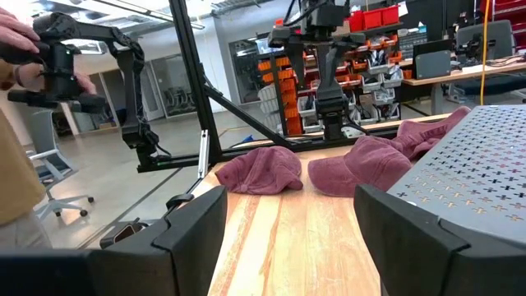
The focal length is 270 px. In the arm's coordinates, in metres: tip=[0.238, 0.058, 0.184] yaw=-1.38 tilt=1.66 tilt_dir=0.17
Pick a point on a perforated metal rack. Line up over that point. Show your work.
Perforated metal rack: at (464, 183)
Spot straight below the gripper: below the image
Offset right in the image ~ 0.136 m
Offset up in the image ~ 0.091 m
Image right, in the arm's axes = (cos(yaw), sin(yaw)) = (cos(-1.38), sin(-1.38)) = (0.190, -0.982)
Image up, in the arm's axes = (-sin(yaw), cos(yaw)) = (0.982, 0.190)
Move = offset right * image right + offset up * image up = 0.136 * (0.190, -0.982) + 0.091 * (0.982, 0.190) = (0.115, -0.116) m
Target = tip + move = (0.238, 0.058) + (0.115, -0.116) = (0.353, -0.058) m
Distance to move = sqrt(0.115**2 + (-0.116)**2) = 0.163 m
Lined up to begin with (within 0.02 m)? 0.163 >= 0.02, so no
